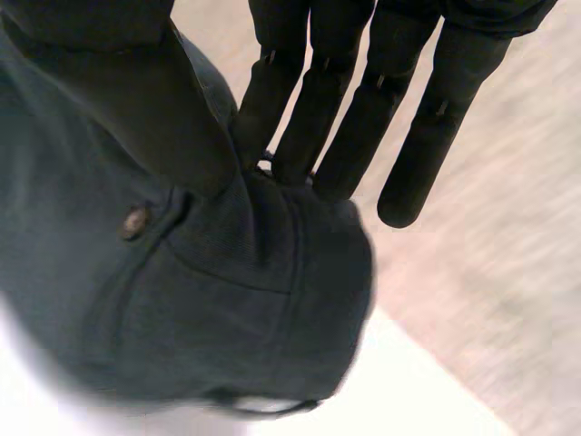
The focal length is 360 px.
[request] What is the distance between the camera and point (455, 179)?
[reply] 55.9 centimeters
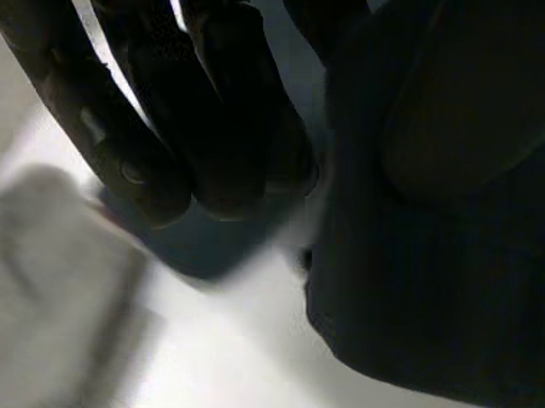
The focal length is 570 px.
[request] What is the distance between the camera and point (153, 402)?
[reply] 27.9 centimeters
